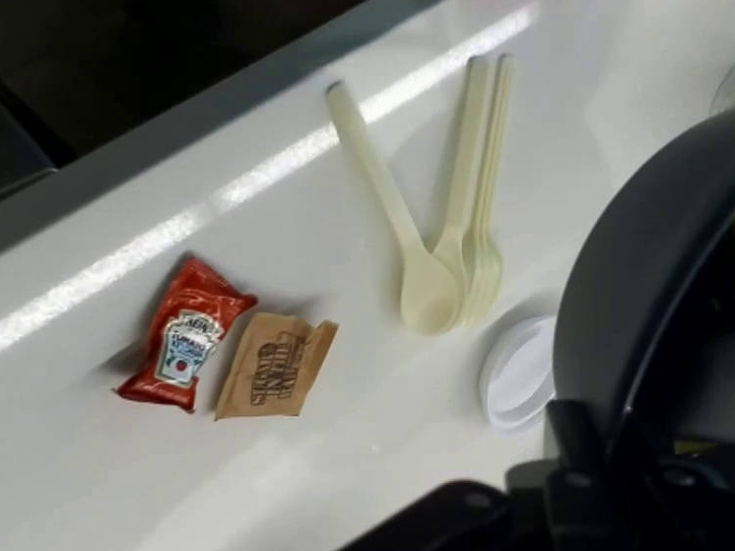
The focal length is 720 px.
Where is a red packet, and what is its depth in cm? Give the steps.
Pixel: (203, 304)
Endpoints: (149, 402), (222, 278)
Span in the image = √((222 - 149)² + (402 - 278)²) = 144 px
Physical span ≈ 6.3 cm
Distance from the camera = focal length · physical span / span in the image = 720 · 6.3 / 144 = 31.5 cm
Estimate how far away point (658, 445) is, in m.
0.147
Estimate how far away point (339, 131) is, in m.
0.327
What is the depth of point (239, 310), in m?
0.333
